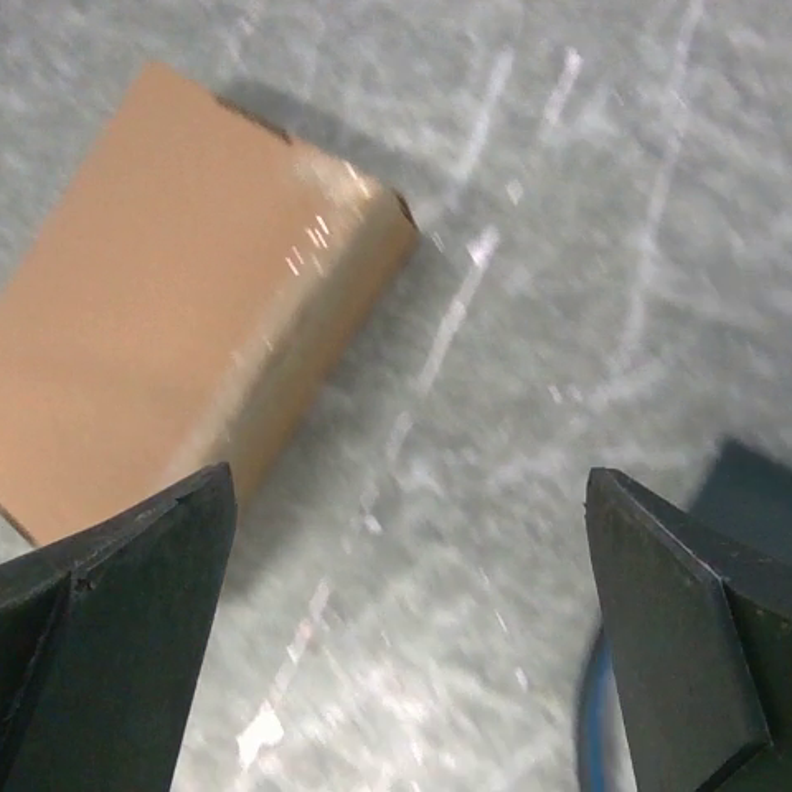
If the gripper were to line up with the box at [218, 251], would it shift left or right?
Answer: Left.
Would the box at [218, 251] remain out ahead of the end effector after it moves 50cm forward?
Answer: No.
